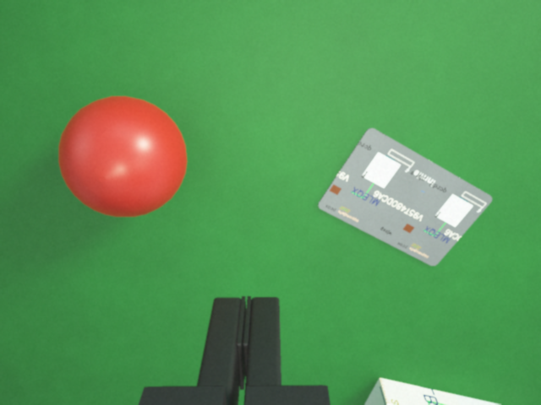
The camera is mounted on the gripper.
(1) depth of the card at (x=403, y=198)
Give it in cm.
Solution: approximately 22.5 cm
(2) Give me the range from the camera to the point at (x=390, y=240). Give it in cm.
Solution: approximately 23.7 cm
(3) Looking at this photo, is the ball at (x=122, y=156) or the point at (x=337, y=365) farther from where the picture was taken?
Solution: the point at (x=337, y=365)
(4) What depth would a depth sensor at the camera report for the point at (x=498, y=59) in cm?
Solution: approximately 19.4 cm
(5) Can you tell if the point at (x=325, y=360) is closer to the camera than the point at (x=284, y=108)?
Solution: no
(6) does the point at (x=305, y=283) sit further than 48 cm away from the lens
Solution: no
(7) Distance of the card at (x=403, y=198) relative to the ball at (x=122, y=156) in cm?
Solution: approximately 15.2 cm
